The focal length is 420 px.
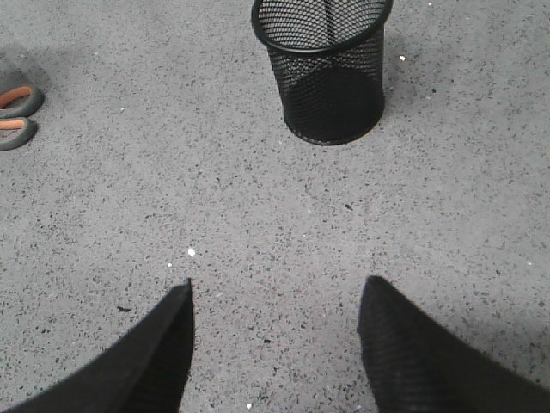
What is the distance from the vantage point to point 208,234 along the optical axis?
309 mm

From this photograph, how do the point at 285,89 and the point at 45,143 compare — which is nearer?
the point at 285,89

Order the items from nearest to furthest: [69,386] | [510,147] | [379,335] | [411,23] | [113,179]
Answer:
[69,386] < [379,335] < [510,147] < [113,179] < [411,23]

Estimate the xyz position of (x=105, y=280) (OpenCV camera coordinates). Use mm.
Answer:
(-125, 59, 305)

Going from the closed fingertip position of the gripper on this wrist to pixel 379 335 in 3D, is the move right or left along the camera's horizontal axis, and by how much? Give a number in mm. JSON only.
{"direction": "right", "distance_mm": 22}

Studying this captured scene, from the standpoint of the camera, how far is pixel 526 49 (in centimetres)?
33.5

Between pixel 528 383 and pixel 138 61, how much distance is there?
17.06 inches

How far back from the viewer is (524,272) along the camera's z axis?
0.252 metres

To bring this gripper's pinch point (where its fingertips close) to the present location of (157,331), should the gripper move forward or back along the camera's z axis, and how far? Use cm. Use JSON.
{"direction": "back", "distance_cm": 3.1}

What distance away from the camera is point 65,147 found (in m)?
0.382

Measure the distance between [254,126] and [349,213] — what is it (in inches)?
4.53

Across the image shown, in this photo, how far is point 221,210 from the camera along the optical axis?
1.040 feet

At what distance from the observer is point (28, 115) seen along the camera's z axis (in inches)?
16.29

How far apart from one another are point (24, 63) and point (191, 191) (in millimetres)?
279

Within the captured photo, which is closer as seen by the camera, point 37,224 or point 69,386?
point 69,386

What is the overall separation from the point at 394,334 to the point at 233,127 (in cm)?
28.9

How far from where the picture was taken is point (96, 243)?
32.3 cm

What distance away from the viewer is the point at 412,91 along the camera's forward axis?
33.7 cm

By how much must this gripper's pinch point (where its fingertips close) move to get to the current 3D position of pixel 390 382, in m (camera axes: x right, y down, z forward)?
(0.023, 0.008, -0.026)

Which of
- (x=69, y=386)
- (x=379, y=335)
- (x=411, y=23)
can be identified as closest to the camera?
(x=69, y=386)

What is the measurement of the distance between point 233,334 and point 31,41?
417 mm

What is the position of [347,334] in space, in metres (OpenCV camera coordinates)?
(0.042, 0.082, 0.255)

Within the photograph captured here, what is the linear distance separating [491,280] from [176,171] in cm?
24.0

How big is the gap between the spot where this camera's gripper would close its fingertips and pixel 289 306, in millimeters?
158

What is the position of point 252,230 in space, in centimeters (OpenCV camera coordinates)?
(-1.9, 2.4, 30.3)

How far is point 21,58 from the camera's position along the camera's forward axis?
46.4 centimetres

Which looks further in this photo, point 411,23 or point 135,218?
point 411,23
